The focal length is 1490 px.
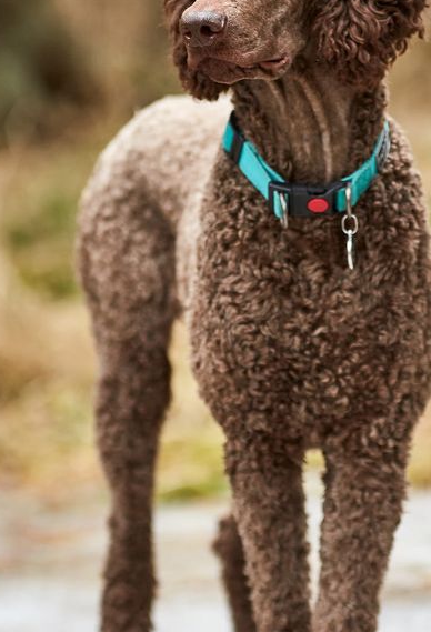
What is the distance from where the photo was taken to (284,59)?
2646mm

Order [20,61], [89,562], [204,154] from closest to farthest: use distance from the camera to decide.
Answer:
[204,154] < [89,562] < [20,61]

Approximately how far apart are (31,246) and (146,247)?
5872 millimetres

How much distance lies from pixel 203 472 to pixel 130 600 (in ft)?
8.53

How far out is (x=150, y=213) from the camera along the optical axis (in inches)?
146

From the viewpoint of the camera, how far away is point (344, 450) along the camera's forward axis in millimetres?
2933

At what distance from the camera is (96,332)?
389 cm

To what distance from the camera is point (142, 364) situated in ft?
12.3

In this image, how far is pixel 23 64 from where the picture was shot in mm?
11900

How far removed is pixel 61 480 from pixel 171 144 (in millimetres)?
3181

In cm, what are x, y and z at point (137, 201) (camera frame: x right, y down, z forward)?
(-19, -28, 371)

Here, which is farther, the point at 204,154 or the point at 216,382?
the point at 204,154

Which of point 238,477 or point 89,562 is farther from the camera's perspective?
point 89,562

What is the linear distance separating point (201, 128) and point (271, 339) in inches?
36.8

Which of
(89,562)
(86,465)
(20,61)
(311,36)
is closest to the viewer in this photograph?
(311,36)

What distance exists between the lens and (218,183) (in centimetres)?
300

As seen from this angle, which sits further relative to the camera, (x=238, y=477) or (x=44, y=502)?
(x=44, y=502)

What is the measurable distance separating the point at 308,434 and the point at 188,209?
2.40ft

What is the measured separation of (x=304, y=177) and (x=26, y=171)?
26.6 feet

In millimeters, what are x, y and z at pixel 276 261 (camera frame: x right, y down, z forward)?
(116, -105, 2866)

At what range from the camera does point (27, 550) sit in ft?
18.3

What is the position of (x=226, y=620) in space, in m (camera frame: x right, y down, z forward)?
(0.03, 0.94, 4.63)

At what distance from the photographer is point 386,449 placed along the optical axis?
115 inches
